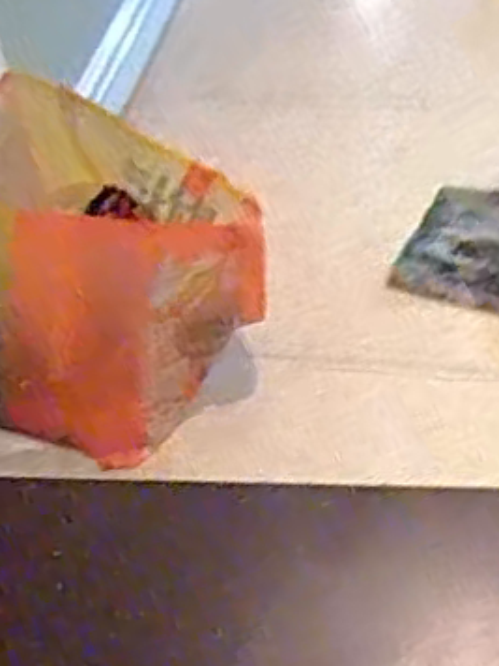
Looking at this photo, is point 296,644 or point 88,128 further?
point 88,128

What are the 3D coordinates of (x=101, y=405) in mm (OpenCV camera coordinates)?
(-151, 75, 1113)

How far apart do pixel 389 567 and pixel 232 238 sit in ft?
1.884

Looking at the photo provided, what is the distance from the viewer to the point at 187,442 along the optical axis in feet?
3.793

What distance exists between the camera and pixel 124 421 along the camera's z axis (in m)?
1.135

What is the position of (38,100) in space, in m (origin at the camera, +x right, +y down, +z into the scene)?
(-0.207, -0.227, 1.113)

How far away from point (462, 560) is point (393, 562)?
0.035 metres

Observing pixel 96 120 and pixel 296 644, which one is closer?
pixel 296 644

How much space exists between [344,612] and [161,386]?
0.622 meters

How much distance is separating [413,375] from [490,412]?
10.0cm

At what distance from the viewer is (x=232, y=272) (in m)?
1.080

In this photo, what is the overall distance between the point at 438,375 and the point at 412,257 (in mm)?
177

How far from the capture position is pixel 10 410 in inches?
45.20

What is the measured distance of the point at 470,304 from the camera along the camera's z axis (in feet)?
4.084

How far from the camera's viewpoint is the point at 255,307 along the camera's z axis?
3.668 ft

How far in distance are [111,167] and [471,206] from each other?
0.446m

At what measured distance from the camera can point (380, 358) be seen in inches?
47.72

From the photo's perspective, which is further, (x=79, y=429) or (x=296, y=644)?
(x=79, y=429)

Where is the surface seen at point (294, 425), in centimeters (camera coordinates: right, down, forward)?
(4.9, 10.1, 117.2)

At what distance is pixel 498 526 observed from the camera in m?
0.520

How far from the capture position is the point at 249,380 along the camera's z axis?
3.891ft
